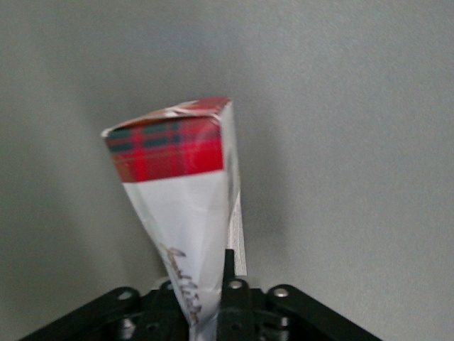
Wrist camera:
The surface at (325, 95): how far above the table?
0.000 meters

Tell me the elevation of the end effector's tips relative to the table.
0.047 meters

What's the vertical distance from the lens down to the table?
0.189 meters

